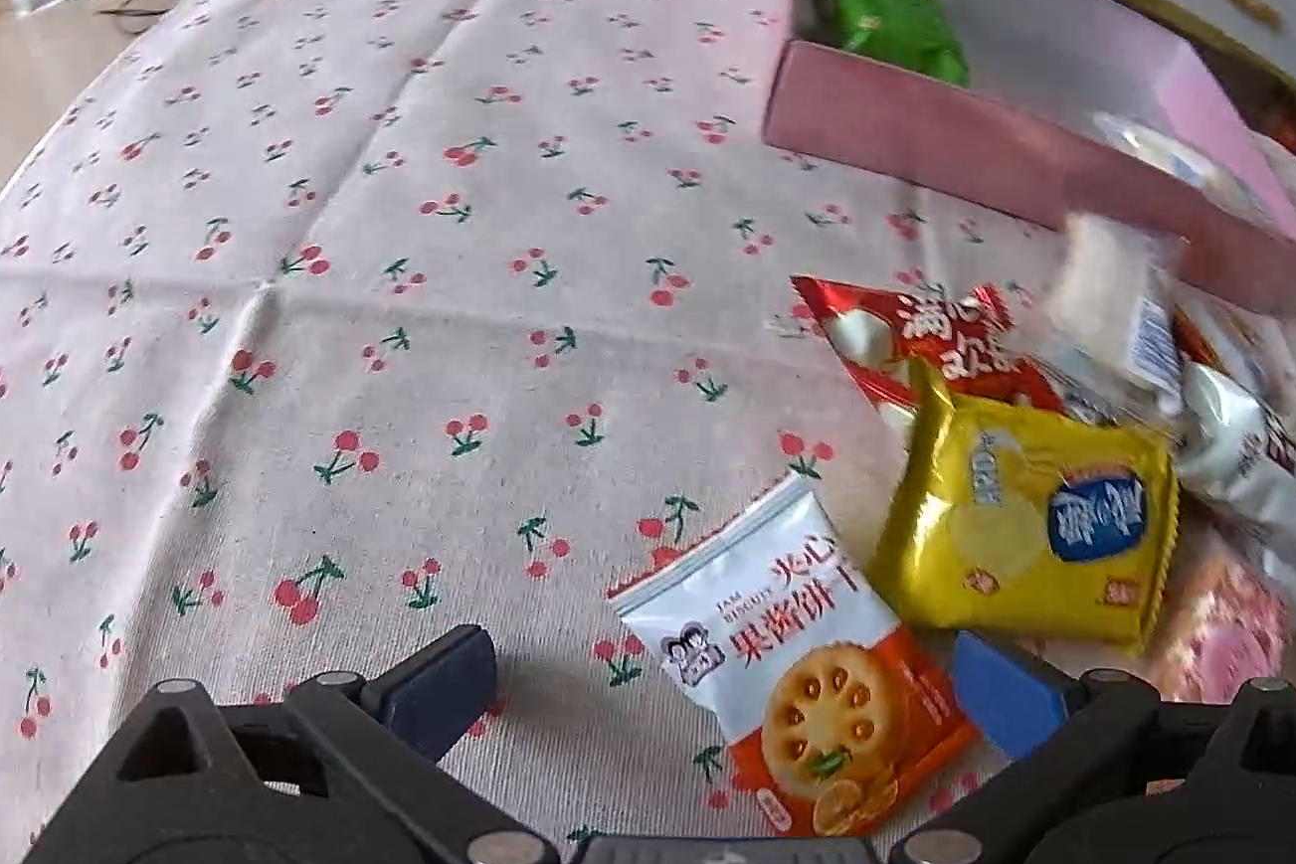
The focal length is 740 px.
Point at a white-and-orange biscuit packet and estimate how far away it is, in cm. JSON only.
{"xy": [831, 704], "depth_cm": 14.2}
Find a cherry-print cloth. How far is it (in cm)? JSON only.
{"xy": [389, 308], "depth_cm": 18.8}
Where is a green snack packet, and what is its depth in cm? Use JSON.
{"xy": [880, 8], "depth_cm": 23.2}
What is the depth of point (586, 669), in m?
0.152
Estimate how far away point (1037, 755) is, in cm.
7.5
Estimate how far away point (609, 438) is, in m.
0.179
